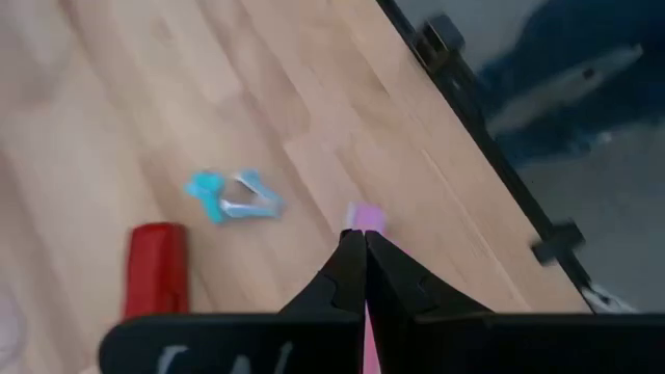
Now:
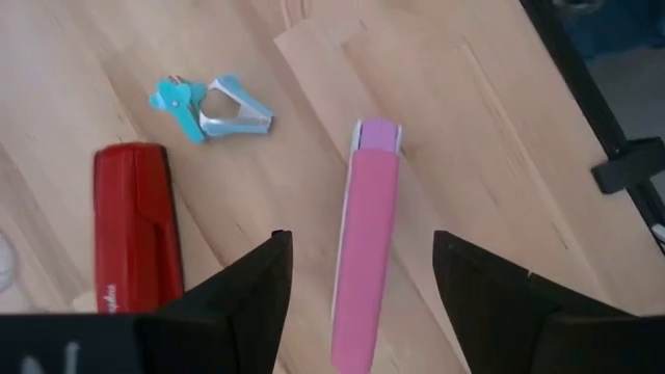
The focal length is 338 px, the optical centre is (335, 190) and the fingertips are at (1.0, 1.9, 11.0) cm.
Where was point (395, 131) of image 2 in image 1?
[381, 216]
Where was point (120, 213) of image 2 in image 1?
[150, 281]
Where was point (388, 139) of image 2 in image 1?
[377, 223]
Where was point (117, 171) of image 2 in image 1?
[151, 246]
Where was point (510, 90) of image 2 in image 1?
[464, 188]
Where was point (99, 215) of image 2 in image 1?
[131, 285]
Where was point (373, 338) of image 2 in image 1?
out of view
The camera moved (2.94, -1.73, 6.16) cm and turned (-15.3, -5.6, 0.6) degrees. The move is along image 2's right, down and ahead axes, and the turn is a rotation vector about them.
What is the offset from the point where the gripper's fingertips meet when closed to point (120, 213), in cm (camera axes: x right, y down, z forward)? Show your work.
In image 1: (150, 281)
Lens distortion: small
Corrected for the turn = (150, 281) rotated by (15.3, 5.6, -0.6) degrees = (197, 188)
Disparity in x = 197 − 120 = 77 px
Pixels from centre = 197 − 335 = -138 px
Depth = (focal length × move right − pixels from centre × move ahead) ÷ disparity = (338 × 2.94 − (-138) × 6.16) ÷ 77 = (993.72 − (-850.08)) ÷ 77 = 1843.8 ÷ 77 = 23.9 cm
Right of the camera ≈ -15.4 cm
Down from the camera ≈ 1.7 cm
From the fingertips = (right, down, depth) − fingertips = (-15.4, 1.7, 23.9) − (1.0, 1.9, 11.0) = (-16.4, -0.2, 12.9) cm
Would the fingertips close on that exact spot? no
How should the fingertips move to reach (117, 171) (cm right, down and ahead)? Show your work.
In image 1: (151, 246)
Lens distortion: small
Corrected for the turn = (151, 246) rotated by (15.3, 5.6, -0.6) degrees = (193, 156)
Disparity in x = 193 − 117 = 76 px
Pixels from centre = 193 − 335 = -142 px
Depth = (focal length × move right − pixels from centre × move ahead) ÷ disparity = (338 × 2.94 − (-142) × 6.16) ÷ 76 = (993.72 − (-874.72)) ÷ 76 = 1868.44 ÷ 76 = 24.6 cm
Right of the camera = (x − centre x) × depth ÷ focal length = (117 − 335) × 24.6 ÷ 338 = -15.9 cm
Down from the camera = (y − centre y) × depth ÷ focal length = (171 − 190) × 24.6 ÷ 338 = -1.4 cm
From the fingertips = (right, down, depth) − fingertips = (-15.9, -1.4, 24.6) − (1.0, 1.9, 11.0) = (-16.9, -3.3, 13.6) cm
Would the fingertips close on that exact spot? no
